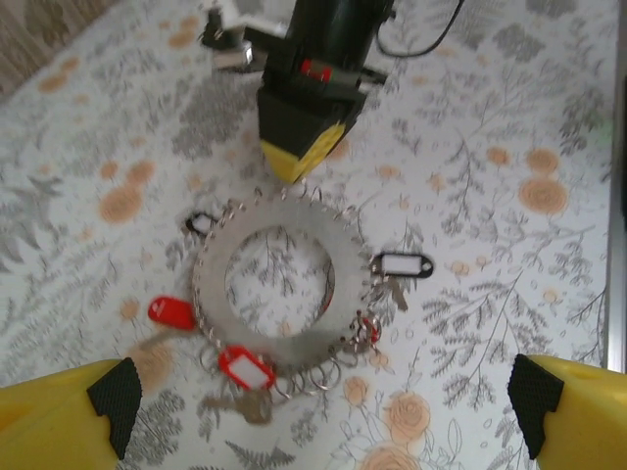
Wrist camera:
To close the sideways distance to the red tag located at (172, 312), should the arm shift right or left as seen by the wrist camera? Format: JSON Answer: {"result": "left"}
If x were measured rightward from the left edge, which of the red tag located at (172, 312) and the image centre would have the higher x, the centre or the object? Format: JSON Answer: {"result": "the centre"}
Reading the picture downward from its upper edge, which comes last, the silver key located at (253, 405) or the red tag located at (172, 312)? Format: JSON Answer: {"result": "the silver key"}
